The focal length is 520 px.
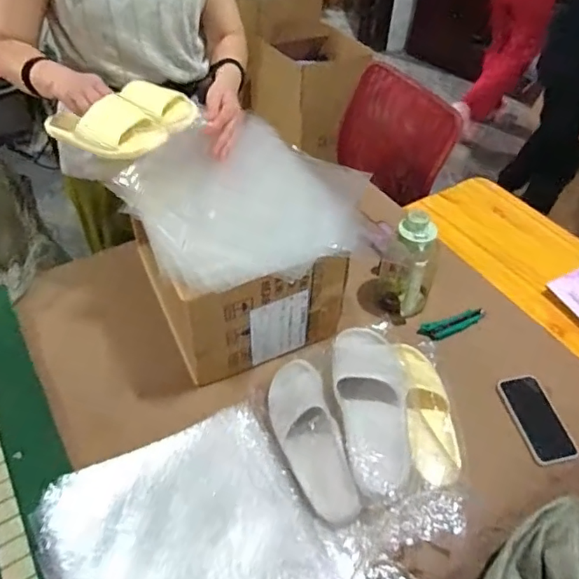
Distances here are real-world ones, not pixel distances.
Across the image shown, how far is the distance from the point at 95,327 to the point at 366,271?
532mm

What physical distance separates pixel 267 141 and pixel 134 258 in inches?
15.01

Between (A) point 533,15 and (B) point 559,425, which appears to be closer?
(B) point 559,425

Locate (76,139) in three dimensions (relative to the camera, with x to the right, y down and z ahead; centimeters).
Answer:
(-33.2, -23.7, 84.3)

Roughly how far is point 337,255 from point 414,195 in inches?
24.72

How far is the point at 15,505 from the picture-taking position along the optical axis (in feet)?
2.50

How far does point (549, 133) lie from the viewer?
1817 mm

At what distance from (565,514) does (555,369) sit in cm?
30.6

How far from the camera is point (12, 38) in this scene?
97.6 cm

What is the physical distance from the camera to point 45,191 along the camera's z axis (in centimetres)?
205.5

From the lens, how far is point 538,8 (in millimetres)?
2103

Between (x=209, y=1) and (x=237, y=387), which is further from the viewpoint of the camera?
(x=209, y=1)

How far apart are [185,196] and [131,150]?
10.6 centimetres

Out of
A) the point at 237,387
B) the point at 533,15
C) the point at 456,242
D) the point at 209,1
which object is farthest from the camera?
the point at 533,15

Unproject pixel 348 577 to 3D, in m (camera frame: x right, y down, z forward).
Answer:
(0.082, 0.388, 0.703)

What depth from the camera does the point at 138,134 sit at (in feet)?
2.75

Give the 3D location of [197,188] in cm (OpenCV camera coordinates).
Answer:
(-14.7, -16.7, 86.9)

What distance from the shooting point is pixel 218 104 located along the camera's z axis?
0.92 m

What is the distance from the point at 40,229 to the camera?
4.433ft

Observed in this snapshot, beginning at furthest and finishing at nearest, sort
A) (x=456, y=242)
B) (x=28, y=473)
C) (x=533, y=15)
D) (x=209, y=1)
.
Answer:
(x=533, y=15), (x=456, y=242), (x=209, y=1), (x=28, y=473)

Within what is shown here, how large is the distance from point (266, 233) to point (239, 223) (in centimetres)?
4.6

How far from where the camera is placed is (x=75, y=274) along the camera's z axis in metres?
1.09

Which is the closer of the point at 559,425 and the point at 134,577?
the point at 134,577
